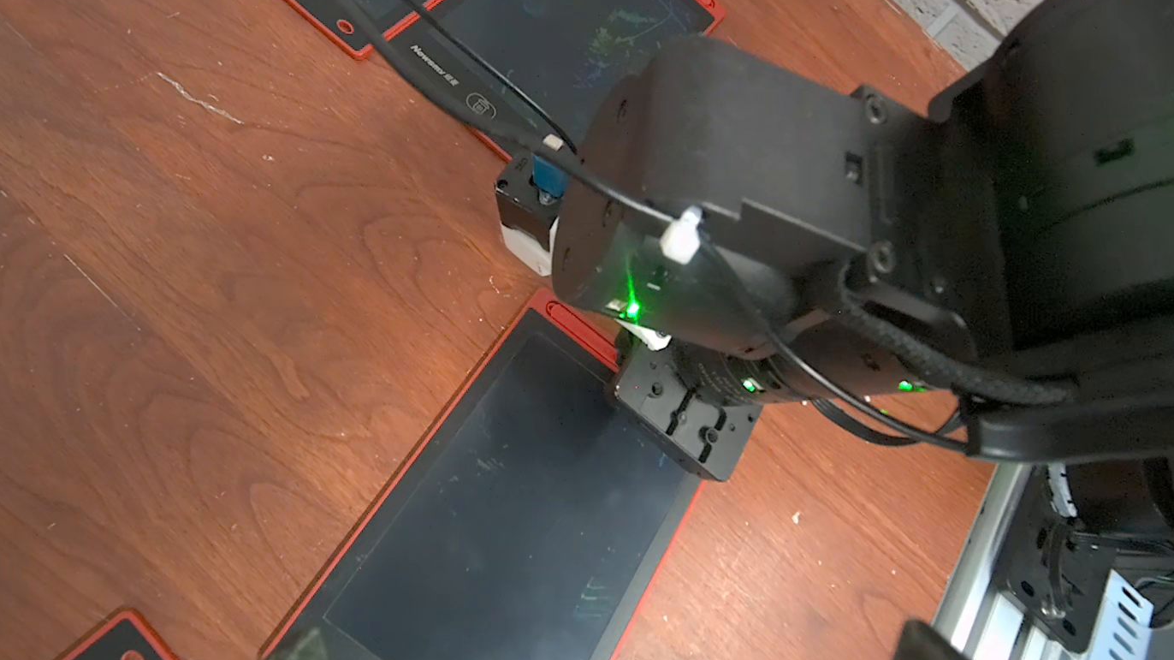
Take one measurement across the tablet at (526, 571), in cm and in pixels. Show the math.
Physical size ≈ 14.0 cm
Opposite edges: (397, 474), (619, 641)
Size in the image = √((619 - 397)² + (641 - 474)²) = 278 px
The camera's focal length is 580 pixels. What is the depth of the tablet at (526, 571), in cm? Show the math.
Depth = focal length × physical size / size in the image = 580 × 14.0 / 278 = 29.2 cm
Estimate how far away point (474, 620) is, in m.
0.286
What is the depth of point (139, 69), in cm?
32.1
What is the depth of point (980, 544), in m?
0.372
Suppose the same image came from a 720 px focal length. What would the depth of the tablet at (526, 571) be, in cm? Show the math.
Depth = focal length × physical size / size in the image = 720 × 14.0 / 278 = 36.3 cm
